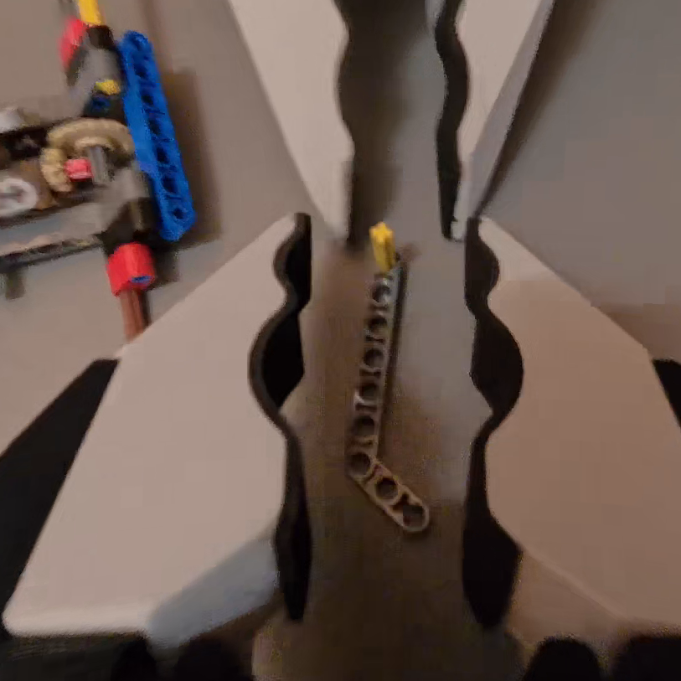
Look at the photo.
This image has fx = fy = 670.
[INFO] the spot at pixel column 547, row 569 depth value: 6.8 cm
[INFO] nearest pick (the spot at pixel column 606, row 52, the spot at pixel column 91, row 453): the spot at pixel column 91, row 453
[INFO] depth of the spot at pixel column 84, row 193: 17.6 cm
